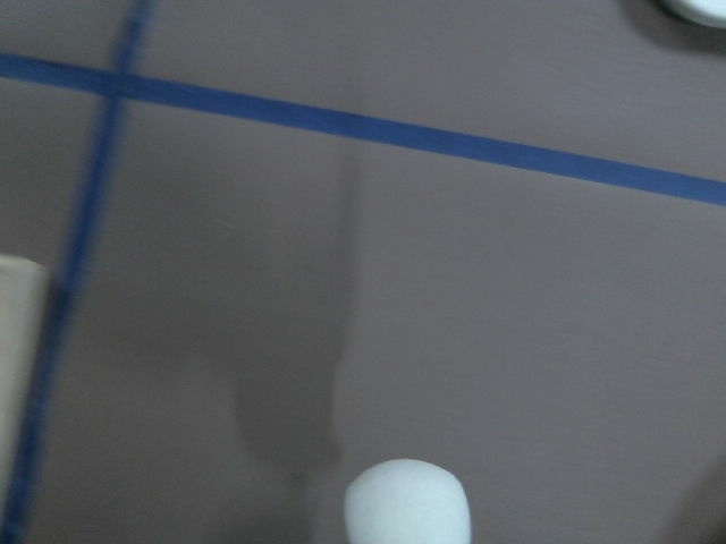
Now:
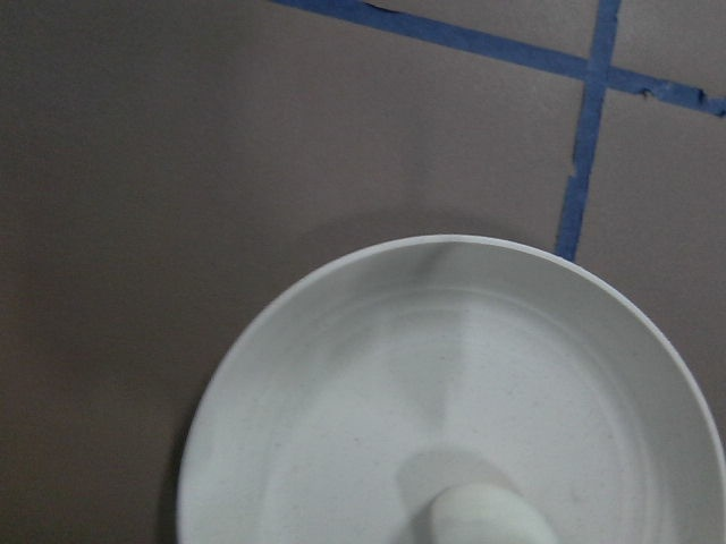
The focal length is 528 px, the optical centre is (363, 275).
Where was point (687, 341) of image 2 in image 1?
out of view
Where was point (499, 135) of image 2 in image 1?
out of view
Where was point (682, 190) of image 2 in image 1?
out of view
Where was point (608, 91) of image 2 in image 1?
out of view
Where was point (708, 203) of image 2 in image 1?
out of view
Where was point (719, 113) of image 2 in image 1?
out of view
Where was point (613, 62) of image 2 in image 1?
out of view
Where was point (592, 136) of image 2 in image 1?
out of view
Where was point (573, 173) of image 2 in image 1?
out of view
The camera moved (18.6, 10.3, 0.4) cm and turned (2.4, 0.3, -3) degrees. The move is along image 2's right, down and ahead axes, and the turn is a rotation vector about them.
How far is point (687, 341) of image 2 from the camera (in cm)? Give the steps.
In image 1: out of view, so can't triangulate
Depth ≈ 23.2 cm
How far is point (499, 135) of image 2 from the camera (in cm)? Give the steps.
In image 1: out of view, so can't triangulate
Depth ≈ 23.2 cm
